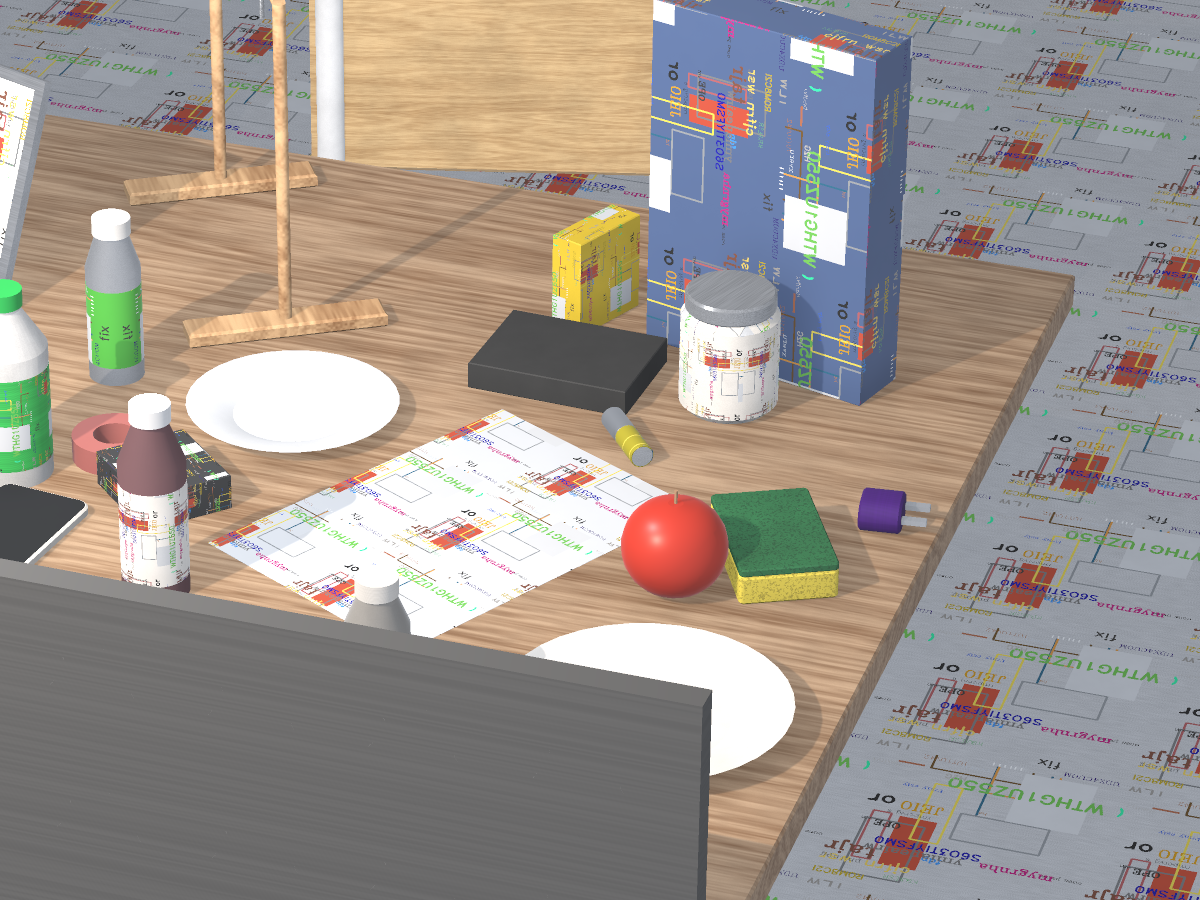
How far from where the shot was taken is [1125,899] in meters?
4.51

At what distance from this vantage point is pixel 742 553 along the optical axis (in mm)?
3306

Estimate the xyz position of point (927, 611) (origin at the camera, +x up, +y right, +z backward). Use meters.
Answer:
(-0.174, 0.354, -4.976)

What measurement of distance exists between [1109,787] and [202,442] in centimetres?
148.1

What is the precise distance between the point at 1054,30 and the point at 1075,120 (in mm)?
290

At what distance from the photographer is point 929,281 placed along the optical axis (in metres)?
3.75

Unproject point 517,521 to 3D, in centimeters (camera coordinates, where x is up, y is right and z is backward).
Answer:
(-5.3, -6.1, -339.9)

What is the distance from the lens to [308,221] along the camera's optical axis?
12.559 feet

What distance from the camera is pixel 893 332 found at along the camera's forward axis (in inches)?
140.71

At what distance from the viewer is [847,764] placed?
15.453ft

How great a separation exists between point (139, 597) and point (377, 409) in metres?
0.71

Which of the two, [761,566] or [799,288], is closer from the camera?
[761,566]

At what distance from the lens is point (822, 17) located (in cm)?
348.5

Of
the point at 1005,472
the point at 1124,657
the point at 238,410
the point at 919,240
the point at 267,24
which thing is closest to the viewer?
the point at 238,410

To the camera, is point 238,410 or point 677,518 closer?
point 677,518

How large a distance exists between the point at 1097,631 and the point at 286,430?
164.6 cm

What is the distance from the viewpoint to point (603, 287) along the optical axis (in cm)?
365.7
